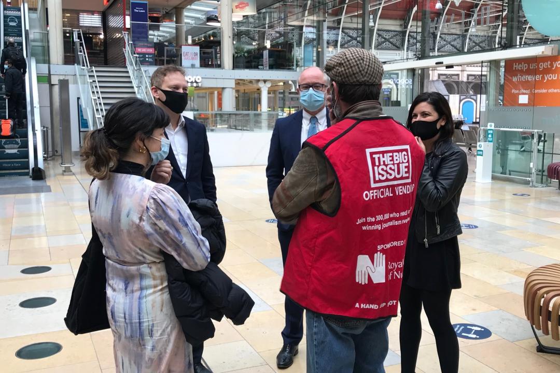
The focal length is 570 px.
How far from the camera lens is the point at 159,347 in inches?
79.7

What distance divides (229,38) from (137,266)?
64.0 feet

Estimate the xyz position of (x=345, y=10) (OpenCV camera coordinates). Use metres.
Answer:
(2.51, -6.81, 21.86)

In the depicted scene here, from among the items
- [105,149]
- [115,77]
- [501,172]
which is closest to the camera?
[105,149]

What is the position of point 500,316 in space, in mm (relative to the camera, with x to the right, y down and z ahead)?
(1704, 1007, 4375)

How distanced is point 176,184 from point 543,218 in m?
6.88

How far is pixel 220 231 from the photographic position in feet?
7.16

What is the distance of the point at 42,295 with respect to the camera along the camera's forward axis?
4887 mm

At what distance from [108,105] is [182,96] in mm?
13229

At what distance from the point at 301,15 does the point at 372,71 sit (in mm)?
23677

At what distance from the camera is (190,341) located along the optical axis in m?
2.04

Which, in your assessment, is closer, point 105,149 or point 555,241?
point 105,149

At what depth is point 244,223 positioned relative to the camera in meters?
7.97

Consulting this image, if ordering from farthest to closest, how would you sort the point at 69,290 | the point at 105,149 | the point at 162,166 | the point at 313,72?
the point at 69,290 → the point at 313,72 → the point at 162,166 → the point at 105,149

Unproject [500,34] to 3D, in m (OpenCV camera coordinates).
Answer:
(5.31, -3.65, 13.63)

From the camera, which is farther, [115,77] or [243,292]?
[115,77]

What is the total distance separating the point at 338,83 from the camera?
2.02m

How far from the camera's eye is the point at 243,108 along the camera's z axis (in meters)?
24.6

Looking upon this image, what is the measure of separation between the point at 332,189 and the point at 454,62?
14.0 meters

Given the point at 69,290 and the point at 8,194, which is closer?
the point at 69,290

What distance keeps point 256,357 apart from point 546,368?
1.80 metres

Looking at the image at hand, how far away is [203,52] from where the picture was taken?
65.0 ft

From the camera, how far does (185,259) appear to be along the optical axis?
1.98m
